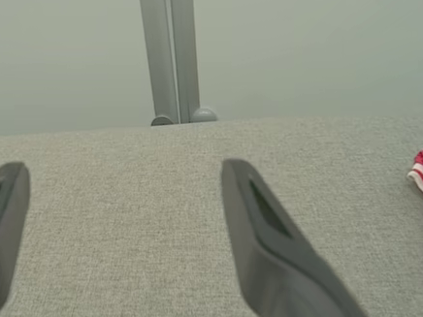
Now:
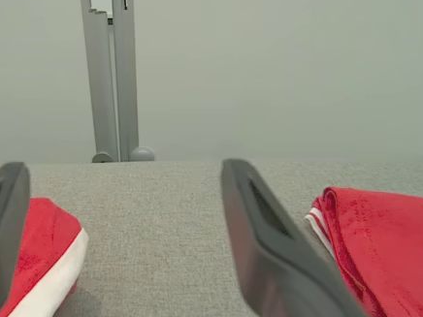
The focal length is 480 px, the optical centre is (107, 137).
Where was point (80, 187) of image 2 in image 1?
[147, 151]
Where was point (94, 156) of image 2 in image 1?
[153, 120]
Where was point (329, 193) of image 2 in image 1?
out of view
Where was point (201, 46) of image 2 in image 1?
out of view
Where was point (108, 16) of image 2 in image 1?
out of view
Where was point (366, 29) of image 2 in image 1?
out of view
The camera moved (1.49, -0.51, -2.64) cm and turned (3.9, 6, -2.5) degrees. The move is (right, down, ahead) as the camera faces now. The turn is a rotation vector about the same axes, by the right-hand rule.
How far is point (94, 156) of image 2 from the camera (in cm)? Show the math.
Same point in image 1: (153, 120)
Lens distortion: small
With the camera's turn undone = (153, 120) rotated by (-3.9, -6, 2.5) degrees = (103, 154)
Parallax in x = 103 - 94 = 9 px, too small to triangulate
Depth: about 80.2 cm
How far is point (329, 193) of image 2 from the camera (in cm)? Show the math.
Same point in image 1: out of view, so can't triangulate
Depth: about 32.4 cm
